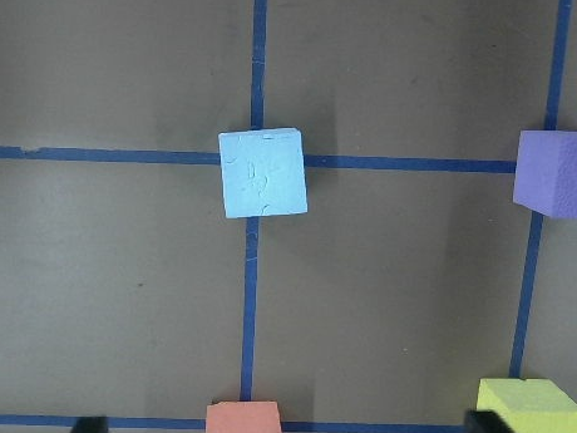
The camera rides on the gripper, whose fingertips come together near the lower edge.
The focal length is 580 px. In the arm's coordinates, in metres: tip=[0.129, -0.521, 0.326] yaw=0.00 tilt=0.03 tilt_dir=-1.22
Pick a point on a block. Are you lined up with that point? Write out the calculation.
Block: pixel (243, 429)
Where the gripper would land: (251, 231)
Error right in the image ≈ -0.010 m
Error up in the image ≈ -0.158 m
Image right, in the arm's axes = (cos(yaw), sin(yaw)) = (cos(0.00), sin(0.00)) = (1.000, 0.000)
Image up, in the arm's axes = (-sin(yaw), cos(yaw)) = (0.000, 1.000)
Move = error right · image right + error up · image up = -0.010 · (1.000, 0.000) + (-0.158) · (0.000, 1.000) = (-0.010, -0.158) m
Target = tip + move = (0.129, -0.521) + (-0.010, -0.158) = (0.119, -0.679) m
Distance to move = √((-0.010)² + (-0.158)²) = 0.158 m
Lined up (within 0.02 m)? 0.158 ≥ 0.02, so no
